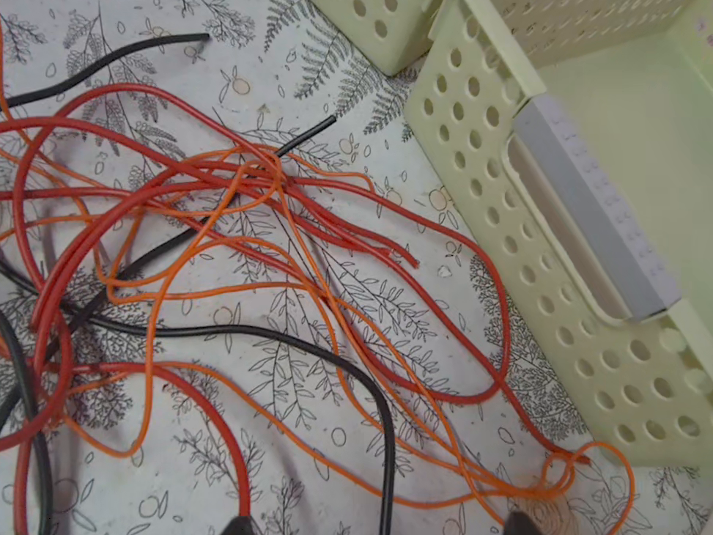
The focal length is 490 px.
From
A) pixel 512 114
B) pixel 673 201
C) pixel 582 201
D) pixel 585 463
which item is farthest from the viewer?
pixel 673 201

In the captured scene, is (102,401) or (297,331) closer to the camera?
(102,401)

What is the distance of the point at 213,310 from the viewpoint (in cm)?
19.6

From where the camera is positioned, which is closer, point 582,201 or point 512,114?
point 582,201

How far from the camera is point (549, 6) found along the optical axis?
24.8 cm

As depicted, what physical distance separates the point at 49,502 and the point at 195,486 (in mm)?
42

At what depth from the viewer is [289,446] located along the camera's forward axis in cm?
18.5

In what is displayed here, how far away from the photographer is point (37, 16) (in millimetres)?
220

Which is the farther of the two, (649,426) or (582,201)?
(649,426)

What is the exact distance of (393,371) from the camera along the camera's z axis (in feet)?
0.680

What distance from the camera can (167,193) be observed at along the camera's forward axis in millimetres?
206

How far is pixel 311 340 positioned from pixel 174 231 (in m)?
0.069

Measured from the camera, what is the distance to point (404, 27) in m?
0.235

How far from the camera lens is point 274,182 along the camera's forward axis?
0.703 feet

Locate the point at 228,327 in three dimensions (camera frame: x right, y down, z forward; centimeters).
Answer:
(-4.8, 2.1, 19.0)

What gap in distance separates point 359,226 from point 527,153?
0.266ft

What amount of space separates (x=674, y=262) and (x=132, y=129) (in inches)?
11.50

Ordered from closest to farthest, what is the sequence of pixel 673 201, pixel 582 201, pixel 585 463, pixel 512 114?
1. pixel 582 201
2. pixel 512 114
3. pixel 585 463
4. pixel 673 201

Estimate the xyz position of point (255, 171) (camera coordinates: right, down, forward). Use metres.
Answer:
(-0.043, -0.038, 0.214)

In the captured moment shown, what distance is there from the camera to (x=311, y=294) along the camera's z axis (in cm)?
19.3

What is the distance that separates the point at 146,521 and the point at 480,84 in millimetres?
197

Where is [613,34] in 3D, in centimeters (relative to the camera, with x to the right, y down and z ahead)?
(17.2, -14.5, 32.0)
